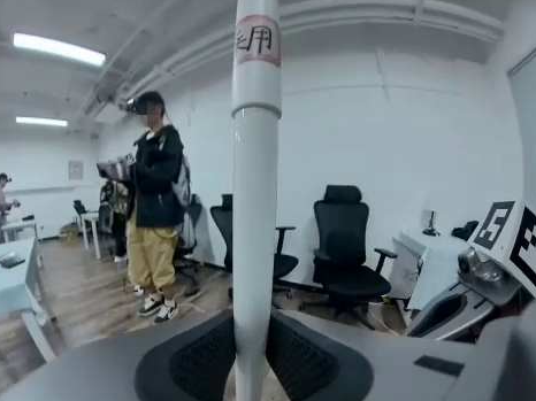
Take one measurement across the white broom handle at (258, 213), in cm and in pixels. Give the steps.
Actual span ≈ 1.8 cm
Endpoints: (234, 213), (275, 213)
Span in pixels = 275 - 234 = 41 px
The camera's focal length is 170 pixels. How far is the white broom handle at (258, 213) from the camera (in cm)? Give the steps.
Depth = focal length × actual span / span in pixels = 170 × 1.8 / 41 = 7.5 cm
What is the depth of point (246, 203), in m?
0.073
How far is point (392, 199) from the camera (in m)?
1.305
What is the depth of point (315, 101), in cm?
146.9
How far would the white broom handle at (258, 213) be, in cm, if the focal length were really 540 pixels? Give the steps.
Depth = focal length × actual span / span in pixels = 540 × 1.8 / 41 = 23.7 cm
